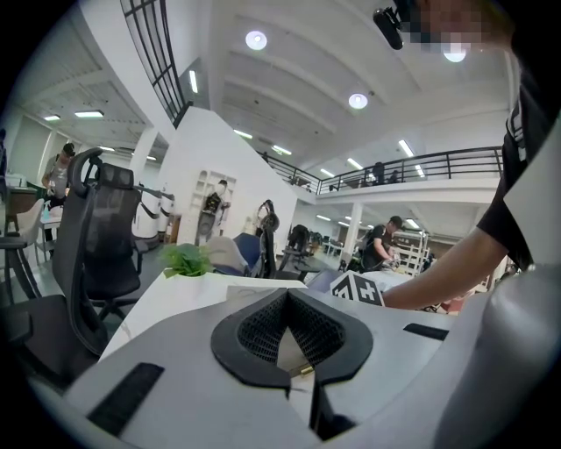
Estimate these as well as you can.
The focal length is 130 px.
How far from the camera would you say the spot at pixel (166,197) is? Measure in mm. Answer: 2365
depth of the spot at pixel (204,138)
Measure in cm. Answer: 289.4
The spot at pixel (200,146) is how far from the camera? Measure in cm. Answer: 286.1
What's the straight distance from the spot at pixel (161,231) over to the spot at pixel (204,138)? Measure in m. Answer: 2.561
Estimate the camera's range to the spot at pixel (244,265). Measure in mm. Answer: 1137
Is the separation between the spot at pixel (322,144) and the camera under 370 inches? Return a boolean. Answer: True
